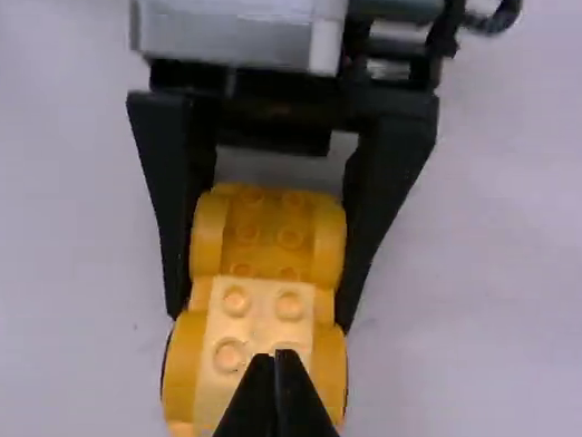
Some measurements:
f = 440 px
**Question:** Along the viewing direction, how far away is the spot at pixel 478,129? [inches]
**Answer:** 9.3 in

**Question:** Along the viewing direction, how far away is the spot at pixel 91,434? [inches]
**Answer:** 5.7 in

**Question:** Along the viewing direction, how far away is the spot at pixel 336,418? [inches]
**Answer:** 5.2 in

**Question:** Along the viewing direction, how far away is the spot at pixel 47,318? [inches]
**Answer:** 6.5 in

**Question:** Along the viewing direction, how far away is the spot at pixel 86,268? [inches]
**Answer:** 6.9 in

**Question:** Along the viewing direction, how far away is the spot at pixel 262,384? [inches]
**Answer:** 3.0 in

